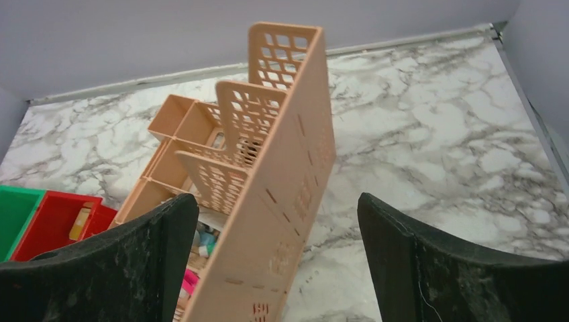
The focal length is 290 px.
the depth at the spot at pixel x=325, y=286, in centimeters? 43.1 centimeters
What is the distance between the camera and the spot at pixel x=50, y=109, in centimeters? 73.4 centimeters
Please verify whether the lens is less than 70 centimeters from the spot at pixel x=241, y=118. Yes
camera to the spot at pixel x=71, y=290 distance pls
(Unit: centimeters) 6.3 centimeters
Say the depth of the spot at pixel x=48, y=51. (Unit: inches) 25.1 inches
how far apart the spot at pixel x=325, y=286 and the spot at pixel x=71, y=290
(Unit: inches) 16.3 inches
